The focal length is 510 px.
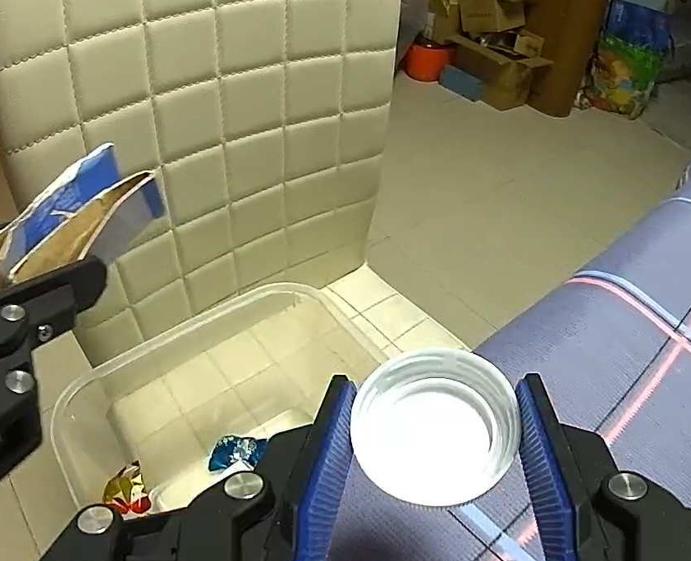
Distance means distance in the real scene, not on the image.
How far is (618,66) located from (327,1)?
2.316 m

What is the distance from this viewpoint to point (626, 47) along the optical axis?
6.632 ft

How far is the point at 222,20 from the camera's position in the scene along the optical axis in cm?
37.2

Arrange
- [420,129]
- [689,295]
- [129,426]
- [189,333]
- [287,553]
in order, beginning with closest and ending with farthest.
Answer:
[287,553]
[689,295]
[189,333]
[129,426]
[420,129]

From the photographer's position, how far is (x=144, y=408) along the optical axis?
0.530m

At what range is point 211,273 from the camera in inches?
20.78

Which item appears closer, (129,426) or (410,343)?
(129,426)

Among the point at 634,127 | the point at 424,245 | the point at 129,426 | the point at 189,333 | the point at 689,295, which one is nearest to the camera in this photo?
the point at 689,295

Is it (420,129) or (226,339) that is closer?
(226,339)

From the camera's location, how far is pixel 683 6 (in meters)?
3.346

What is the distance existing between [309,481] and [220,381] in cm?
50.4

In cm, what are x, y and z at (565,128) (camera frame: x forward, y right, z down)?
(207.3, 97.9, -70.0)

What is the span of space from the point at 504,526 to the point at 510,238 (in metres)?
1.416

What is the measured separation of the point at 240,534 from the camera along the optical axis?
7.2cm

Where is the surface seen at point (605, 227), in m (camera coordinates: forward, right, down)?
(1.578, 0.890, -0.184)

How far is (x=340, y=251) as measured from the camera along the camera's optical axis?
652mm

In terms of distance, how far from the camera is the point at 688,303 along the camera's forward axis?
0.861 feet

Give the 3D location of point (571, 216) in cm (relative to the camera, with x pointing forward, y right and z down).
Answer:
(160.4, 76.9, -22.3)

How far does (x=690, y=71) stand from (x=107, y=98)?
3.989 meters

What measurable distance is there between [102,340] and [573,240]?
145.1 centimetres

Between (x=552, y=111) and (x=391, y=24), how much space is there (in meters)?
1.982

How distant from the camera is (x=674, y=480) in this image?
181mm

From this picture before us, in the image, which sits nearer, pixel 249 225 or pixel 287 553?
pixel 287 553
